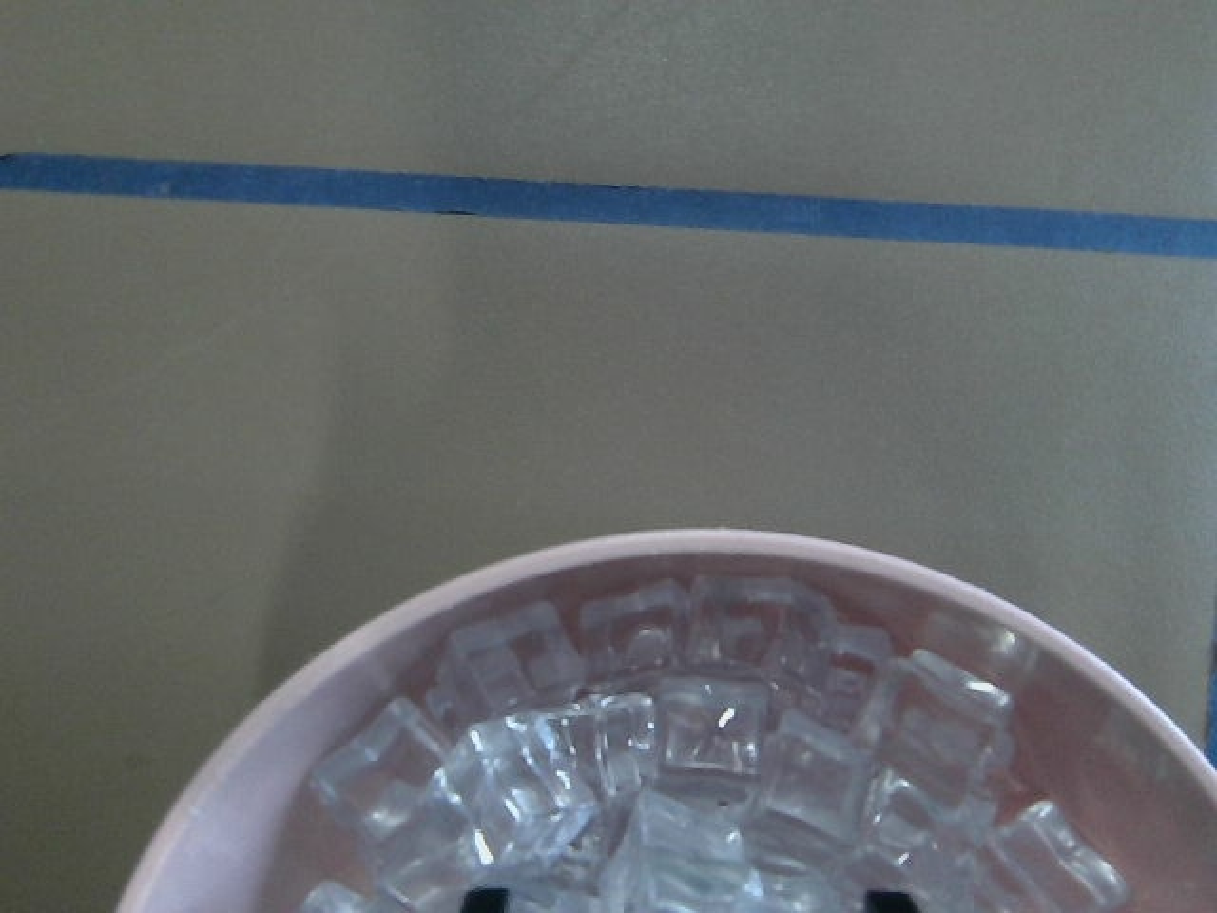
The picture puts the ice @ <369, 780> at a depth of 7 inches.
Judging from the image, the ice @ <369, 780> is about 1 inch long.
